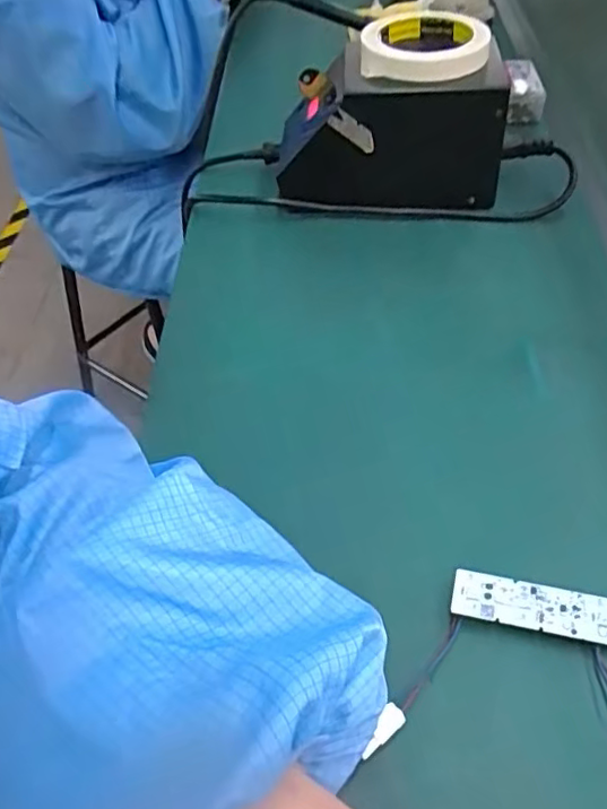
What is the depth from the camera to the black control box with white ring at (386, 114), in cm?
54.7
